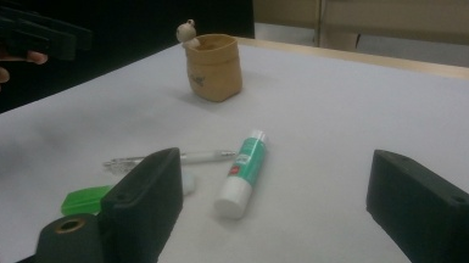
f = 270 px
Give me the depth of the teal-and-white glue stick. roughly 21.9 centimetres
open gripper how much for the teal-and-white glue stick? roughly 2.3 centimetres
